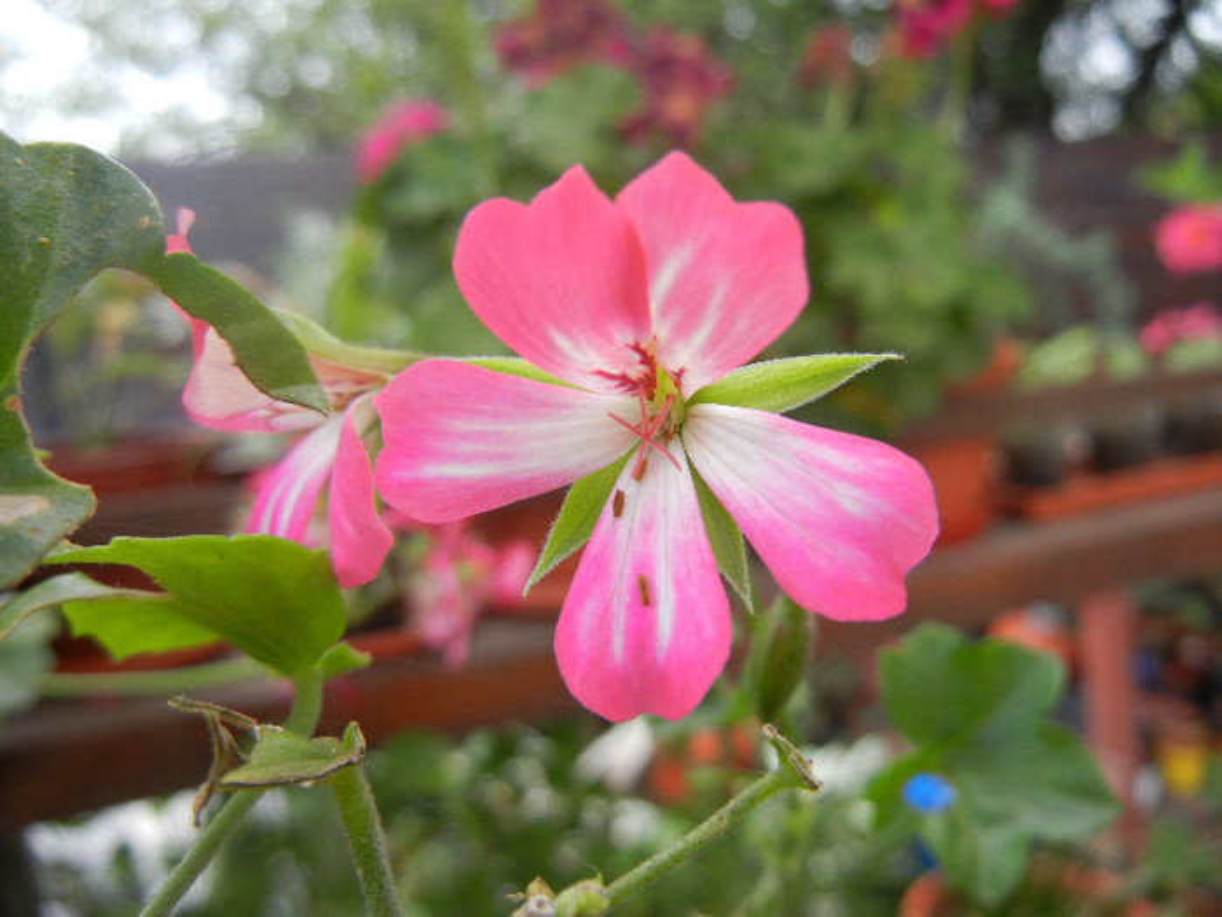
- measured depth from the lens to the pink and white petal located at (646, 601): 11 centimetres
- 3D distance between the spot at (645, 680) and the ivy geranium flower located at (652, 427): 2 centimetres
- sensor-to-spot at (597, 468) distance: 12 centimetres
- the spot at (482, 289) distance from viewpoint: 11 centimetres
